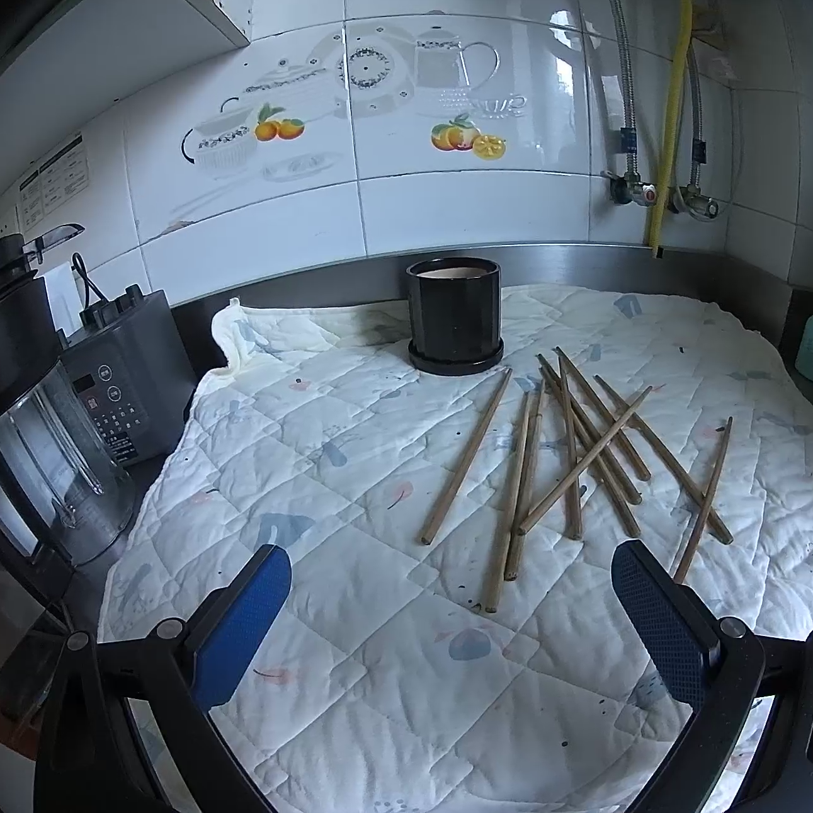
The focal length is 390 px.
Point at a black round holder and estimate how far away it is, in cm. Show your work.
Position in the image: (454, 313)
Opposite edges: (409, 317), (501, 315)
Apparent span = sqrt((501 - 409)^2 + (317 - 315)^2) = 92 px
Actual span: about 10.1 cm
Distance from the camera = focal length * actual span / apparent span = 390 * 10.1 / 92 = 42.8 cm
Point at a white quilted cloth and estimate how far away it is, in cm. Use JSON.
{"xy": [355, 498], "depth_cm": 28.7}
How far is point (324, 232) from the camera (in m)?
0.45
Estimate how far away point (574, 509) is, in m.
0.26
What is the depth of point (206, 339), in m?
0.45
